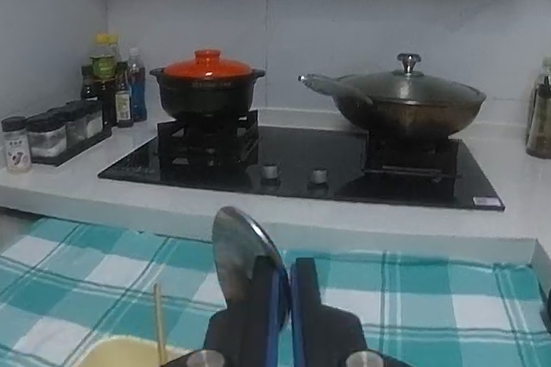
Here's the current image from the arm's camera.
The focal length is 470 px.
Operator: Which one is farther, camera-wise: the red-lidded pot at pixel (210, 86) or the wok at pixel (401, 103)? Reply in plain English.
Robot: That's the red-lidded pot.
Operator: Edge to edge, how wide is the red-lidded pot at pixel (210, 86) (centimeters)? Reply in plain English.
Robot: Around 20.2 cm, I'd say.
